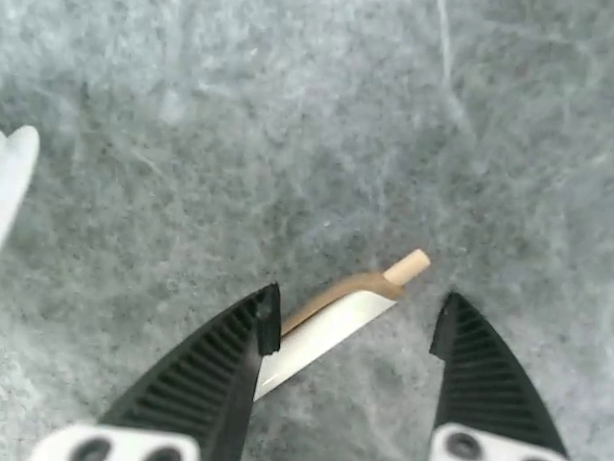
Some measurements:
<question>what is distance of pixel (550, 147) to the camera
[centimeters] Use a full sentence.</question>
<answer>Pixel (550, 147) has a depth from the camera of 10.3cm.</answer>
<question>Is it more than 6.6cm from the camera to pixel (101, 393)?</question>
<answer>yep</answer>
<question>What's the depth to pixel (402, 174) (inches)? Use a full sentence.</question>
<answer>Pixel (402, 174) is at a depth of 4.4in.</answer>
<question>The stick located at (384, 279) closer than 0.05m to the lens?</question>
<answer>nope</answer>
